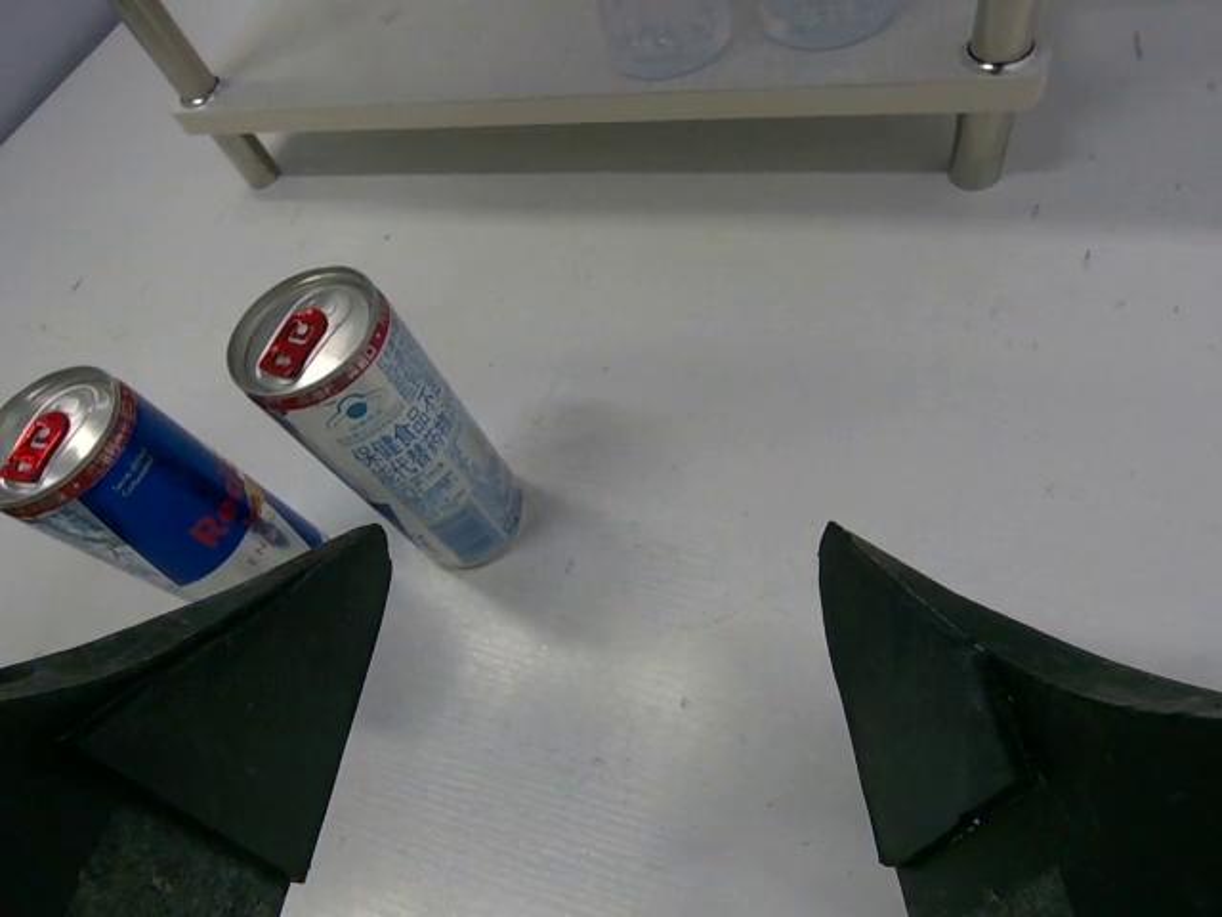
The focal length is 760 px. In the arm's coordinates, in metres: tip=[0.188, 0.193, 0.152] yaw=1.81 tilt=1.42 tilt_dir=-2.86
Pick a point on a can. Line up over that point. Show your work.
Can: pixel (104, 472)
Where the gripper would land: (717, 713)
Gap right in the picture ~ -0.166 m
Gap up in the picture ~ 0.051 m
Picture right, in the arm's axes = (cos(yaw), sin(yaw)) = (cos(1.81), sin(1.81)) = (-0.237, 0.972)
Picture up, in the arm's axes = (-sin(yaw), cos(yaw)) = (-0.972, -0.237)
Move = gap right * picture right + gap up * picture up = -0.166 * (-0.237, 0.972) + 0.051 * (-0.972, -0.237) = (-0.010, -0.173) m
Goal = tip + move = (0.188, 0.193) + (-0.010, -0.173) = (0.178, 0.020) m
Length of the move = sqrt((-0.010)**2 + (-0.173)**2) = 0.173 m
Lined up before moving (within 0.02 m)? 0.173 >= 0.02, so no
